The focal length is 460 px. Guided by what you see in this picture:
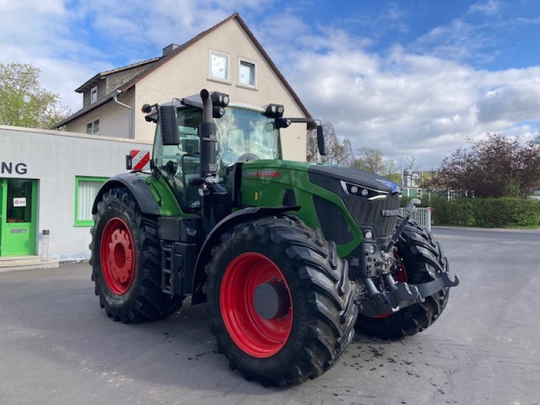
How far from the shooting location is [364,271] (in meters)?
3.69

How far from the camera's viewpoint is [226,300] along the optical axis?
3.90m

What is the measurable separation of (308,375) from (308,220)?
1.24m

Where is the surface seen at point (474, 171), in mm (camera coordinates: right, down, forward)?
(12971, -1987, 28859)

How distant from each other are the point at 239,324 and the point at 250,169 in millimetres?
1432

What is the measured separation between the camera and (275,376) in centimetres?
341

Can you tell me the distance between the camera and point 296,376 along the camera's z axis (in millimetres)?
3330

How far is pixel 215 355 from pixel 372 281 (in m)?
1.66

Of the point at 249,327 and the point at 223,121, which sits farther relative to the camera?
the point at 223,121

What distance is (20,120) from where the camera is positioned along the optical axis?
1120 inches

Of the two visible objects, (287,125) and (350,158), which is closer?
(287,125)

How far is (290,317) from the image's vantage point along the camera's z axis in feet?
11.9

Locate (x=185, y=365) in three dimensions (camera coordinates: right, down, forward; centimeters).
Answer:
(-75, 145, 404)

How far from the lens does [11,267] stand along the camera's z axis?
978cm

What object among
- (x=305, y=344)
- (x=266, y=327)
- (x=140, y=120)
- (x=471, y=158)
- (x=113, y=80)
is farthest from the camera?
(x=471, y=158)

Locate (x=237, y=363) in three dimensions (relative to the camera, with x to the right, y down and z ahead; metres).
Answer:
(-0.27, 1.30, 3.69)

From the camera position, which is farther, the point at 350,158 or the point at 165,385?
the point at 350,158

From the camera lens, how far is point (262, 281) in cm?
393

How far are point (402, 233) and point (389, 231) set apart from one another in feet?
2.34

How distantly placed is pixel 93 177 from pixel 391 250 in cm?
926

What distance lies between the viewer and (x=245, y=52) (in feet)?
65.1

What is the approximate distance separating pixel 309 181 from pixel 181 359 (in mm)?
2021

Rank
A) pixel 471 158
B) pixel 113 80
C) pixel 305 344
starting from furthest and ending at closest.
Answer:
pixel 471 158 > pixel 113 80 > pixel 305 344
